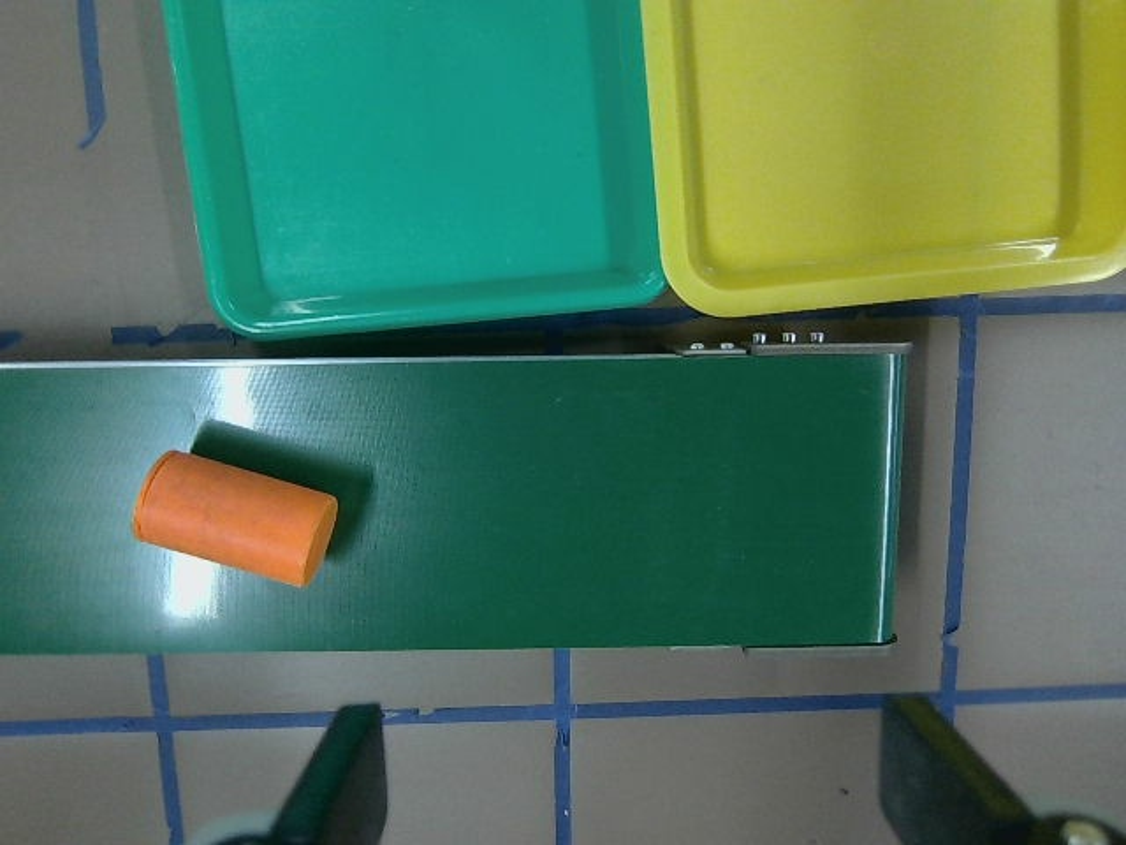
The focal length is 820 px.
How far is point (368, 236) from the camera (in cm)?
45.1
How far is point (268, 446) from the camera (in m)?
0.403
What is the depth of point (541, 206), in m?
0.449
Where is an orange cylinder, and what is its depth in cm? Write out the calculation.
Pixel: (217, 511)
Edge pixels: (140, 489), (326, 544)
Size in the image = sqrt((326 - 140)^2 + (544 - 489)^2) = 194 px
Actual size ≈ 9.0 cm
Distance = focal length * actual size / size in the image = 820 * 9.0 / 194 = 38.0 cm
